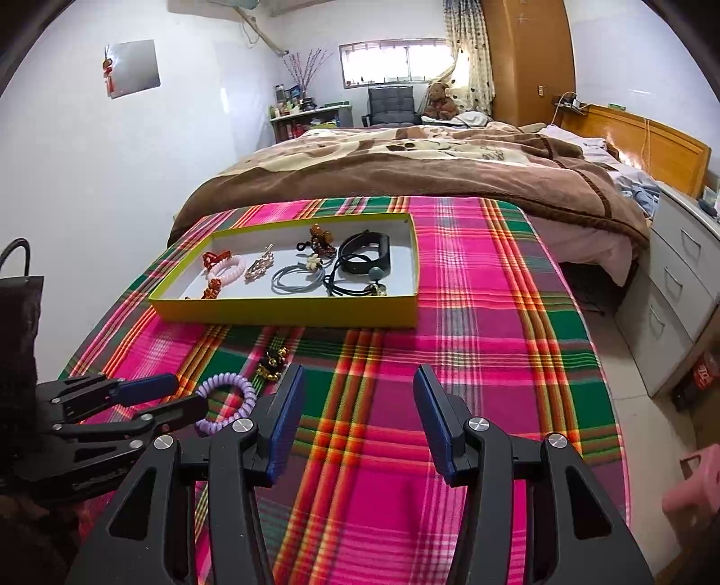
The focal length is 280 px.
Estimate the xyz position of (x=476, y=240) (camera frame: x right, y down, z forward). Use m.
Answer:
(0.143, -0.075, 0.306)

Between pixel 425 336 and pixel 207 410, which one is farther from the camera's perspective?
pixel 425 336

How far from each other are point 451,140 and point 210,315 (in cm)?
115.8

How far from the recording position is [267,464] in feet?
0.22

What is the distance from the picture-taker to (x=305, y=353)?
21.0cm

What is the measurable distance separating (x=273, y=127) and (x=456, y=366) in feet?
9.71

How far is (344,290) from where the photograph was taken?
25.0 centimetres

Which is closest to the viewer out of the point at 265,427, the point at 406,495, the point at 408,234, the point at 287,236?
the point at 265,427

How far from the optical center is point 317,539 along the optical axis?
10.6cm

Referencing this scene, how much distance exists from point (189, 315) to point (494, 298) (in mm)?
294

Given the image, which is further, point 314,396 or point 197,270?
point 197,270

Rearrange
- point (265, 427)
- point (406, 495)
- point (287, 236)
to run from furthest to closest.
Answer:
point (287, 236) → point (406, 495) → point (265, 427)

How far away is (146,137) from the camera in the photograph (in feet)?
3.43

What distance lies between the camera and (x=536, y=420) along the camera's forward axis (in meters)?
0.14

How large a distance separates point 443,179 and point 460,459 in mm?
752

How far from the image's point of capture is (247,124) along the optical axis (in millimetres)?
1941

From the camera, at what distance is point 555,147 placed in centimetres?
89.6

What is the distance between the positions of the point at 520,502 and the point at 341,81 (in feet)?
10.69

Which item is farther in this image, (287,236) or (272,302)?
(287,236)

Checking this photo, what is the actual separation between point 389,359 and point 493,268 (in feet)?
0.51

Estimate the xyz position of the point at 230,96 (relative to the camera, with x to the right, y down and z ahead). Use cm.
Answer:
(-105.0, -169.6, 162.8)

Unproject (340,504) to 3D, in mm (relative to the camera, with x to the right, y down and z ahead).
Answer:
(-9, 111, 122)

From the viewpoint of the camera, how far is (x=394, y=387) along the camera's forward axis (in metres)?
0.18
